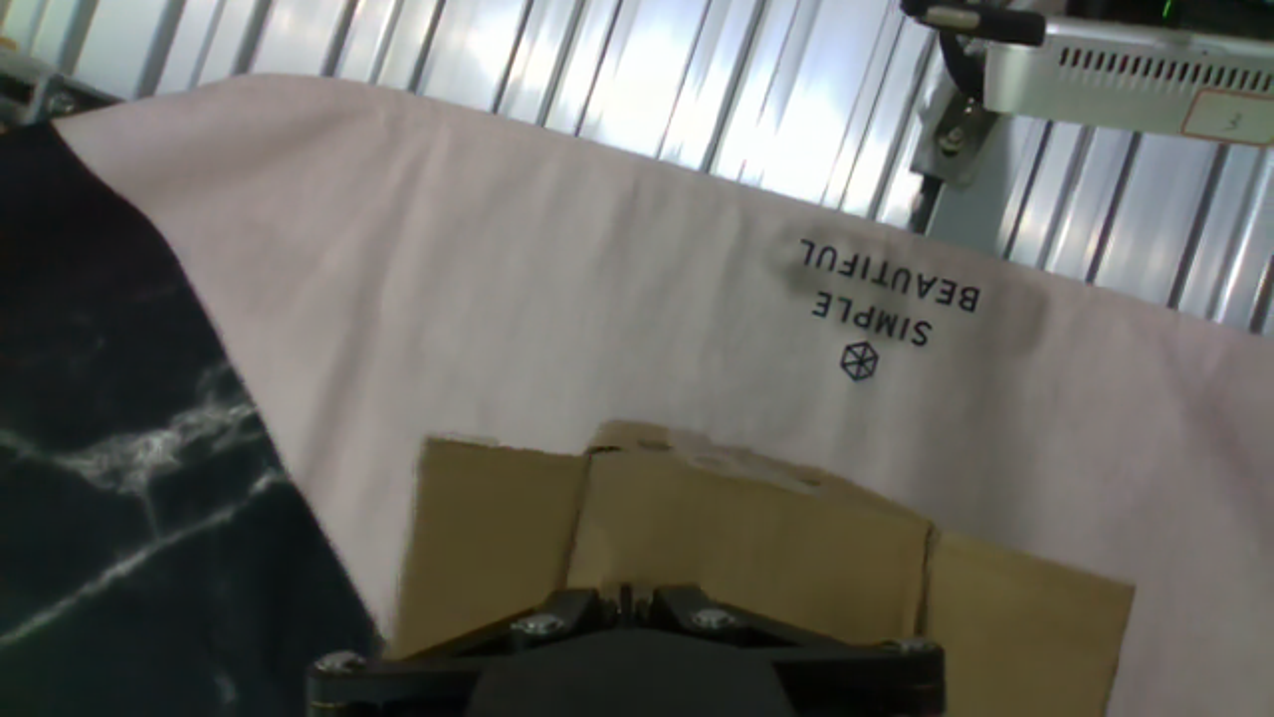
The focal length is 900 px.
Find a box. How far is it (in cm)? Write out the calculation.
Position in the image: (665, 508)
Opposite edges: (415, 530), (1128, 603)
Size in pixels = sqrt((1128 - 415)^2 + (603 - 530)^2) = 717 px
True size ≈ 19.1 cm
Depth = focal length * true size / size in pixels = 900 * 19.1 / 717 = 24.0 cm
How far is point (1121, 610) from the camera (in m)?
0.240
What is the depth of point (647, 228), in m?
0.411
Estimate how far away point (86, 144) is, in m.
0.376
